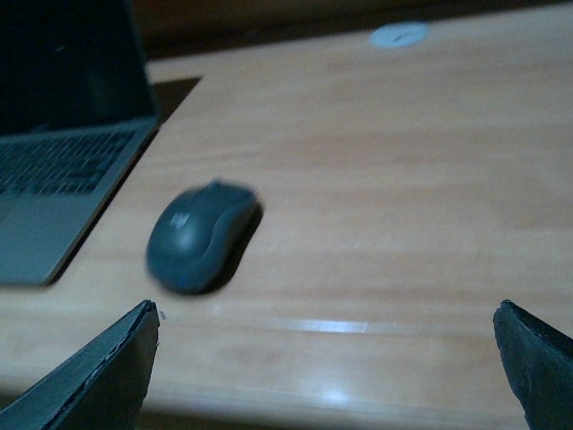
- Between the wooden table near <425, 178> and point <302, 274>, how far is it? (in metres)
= 0.129
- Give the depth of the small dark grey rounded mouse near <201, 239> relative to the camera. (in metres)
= 0.257
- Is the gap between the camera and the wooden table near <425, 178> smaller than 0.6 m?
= yes
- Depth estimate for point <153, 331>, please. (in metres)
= 0.098
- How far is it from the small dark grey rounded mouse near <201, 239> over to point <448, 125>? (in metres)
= 0.246
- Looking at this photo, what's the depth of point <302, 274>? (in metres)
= 0.272
